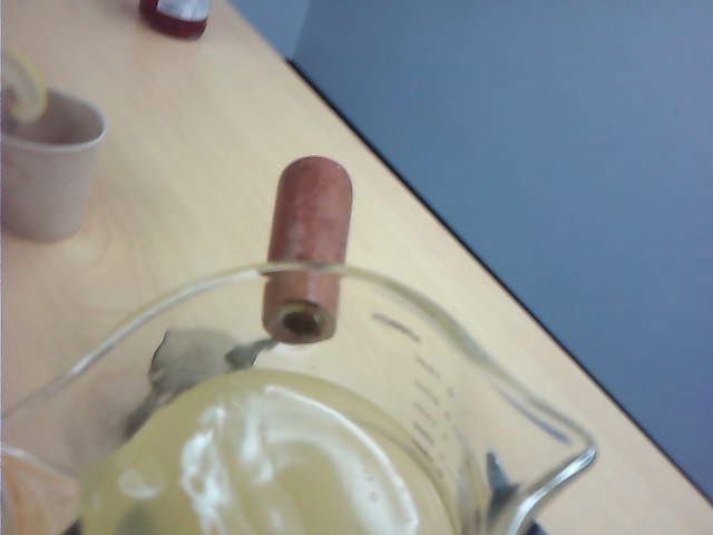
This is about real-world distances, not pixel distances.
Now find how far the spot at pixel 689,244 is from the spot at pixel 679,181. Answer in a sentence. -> As the crow flies, the spot at pixel 679,181 to the spot at pixel 689,244 is 0.5 feet.
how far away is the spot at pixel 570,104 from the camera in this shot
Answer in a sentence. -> The scene depth at the spot at pixel 570,104 is 4.5 feet.
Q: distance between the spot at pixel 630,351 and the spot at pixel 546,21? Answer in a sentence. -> The 3D distance between the spot at pixel 630,351 and the spot at pixel 546,21 comes to 3.1 feet.
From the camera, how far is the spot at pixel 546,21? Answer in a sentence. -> From where the picture was taken, the spot at pixel 546,21 is about 4.5 feet away.
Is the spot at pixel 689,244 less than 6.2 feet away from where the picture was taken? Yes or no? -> Yes
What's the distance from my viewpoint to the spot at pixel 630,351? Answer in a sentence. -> The picture puts the spot at pixel 630,351 at a depth of 4.8 feet.
